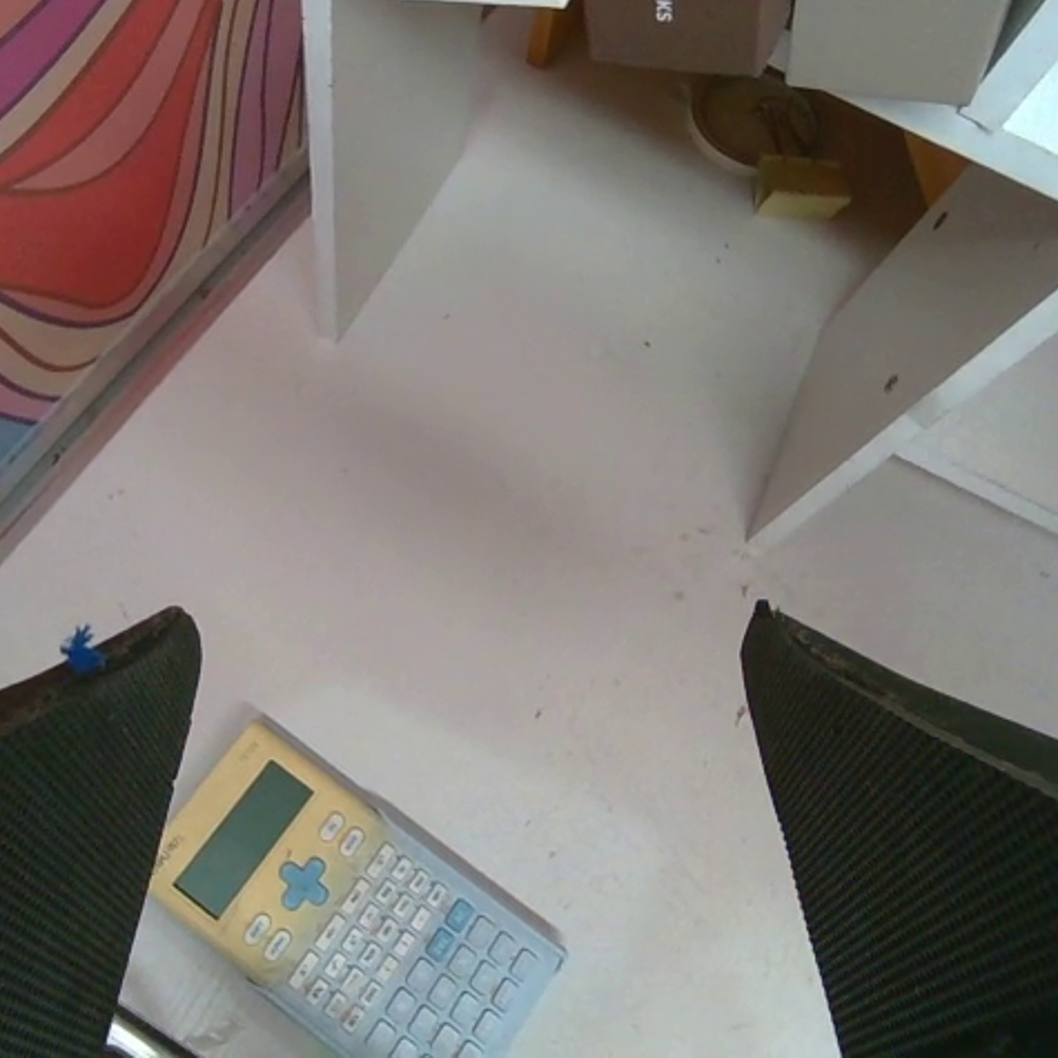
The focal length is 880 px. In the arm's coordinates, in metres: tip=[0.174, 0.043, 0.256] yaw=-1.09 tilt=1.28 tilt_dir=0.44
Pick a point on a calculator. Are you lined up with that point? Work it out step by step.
Calculator: pixel (357, 923)
Going straight down, the gripper lands at: (387, 786)
Offset right in the picture ~ -0.010 m
Offset up in the picture ~ -0.054 m
Picture right, in the arm's axes = (cos(yaw), sin(yaw)) = (cos(-1.09), sin(-1.09)) = (0.462, -0.887)
Picture up, in the arm's axes = (-sin(yaw), cos(yaw)) = (0.887, 0.462)
Move = offset right * picture right + offset up * picture up = -0.010 * (0.462, -0.887) + (-0.054) * (0.887, 0.462) = (-0.053, -0.016) m
Goal = tip + move = (0.174, 0.043) + (-0.053, -0.016) = (0.121, 0.027) m
Length of the move = sqrt((-0.053)**2 + (-0.016)**2) = 0.055 m
Lined up (within 0.02 m)? 0.055 >= 0.02, so no
